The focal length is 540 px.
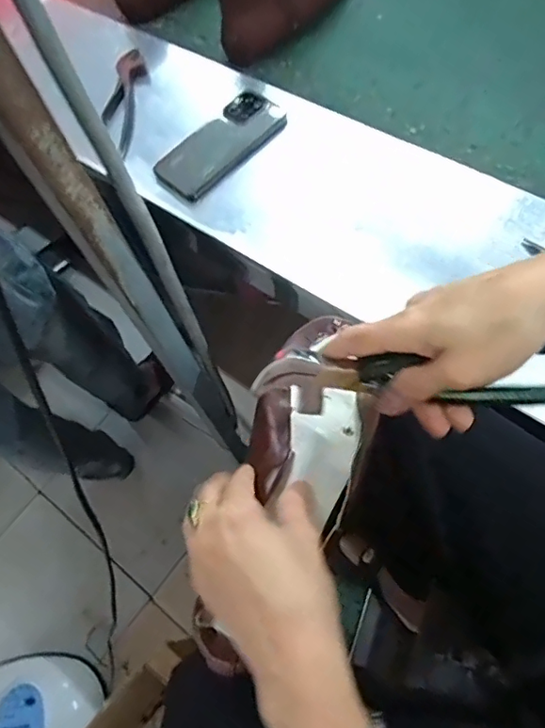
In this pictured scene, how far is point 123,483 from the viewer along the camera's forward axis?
4.280ft

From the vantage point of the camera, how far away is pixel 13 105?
12.73 inches

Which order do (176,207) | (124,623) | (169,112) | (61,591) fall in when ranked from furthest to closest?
(61,591) > (124,623) > (169,112) > (176,207)

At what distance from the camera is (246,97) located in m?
0.71

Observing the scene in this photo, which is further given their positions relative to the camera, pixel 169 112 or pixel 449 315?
pixel 169 112

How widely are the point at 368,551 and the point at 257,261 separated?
46.2 cm

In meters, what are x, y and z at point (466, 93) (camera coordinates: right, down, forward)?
(0.255, -0.356, 0.718)

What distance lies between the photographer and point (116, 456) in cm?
132.4

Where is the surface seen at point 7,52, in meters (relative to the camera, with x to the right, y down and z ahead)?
(-0.150, -0.176, 0.306)

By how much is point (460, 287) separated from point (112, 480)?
1.16m

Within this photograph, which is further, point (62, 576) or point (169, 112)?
point (62, 576)

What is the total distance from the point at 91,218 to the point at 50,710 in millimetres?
1148

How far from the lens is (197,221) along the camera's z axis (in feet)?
2.09

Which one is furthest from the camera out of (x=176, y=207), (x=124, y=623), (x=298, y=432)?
(x=124, y=623)

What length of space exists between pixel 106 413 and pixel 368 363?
3.706 feet

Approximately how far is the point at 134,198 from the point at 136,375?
0.71 meters

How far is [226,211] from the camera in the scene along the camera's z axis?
642 millimetres

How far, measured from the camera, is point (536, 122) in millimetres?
675

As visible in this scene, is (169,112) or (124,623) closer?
(169,112)

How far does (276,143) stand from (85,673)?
1.15m

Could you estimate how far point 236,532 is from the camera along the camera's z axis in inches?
11.22

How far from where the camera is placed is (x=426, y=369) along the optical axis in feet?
1.00

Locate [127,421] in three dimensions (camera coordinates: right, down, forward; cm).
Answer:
(-36.9, 14.7, 137.3)
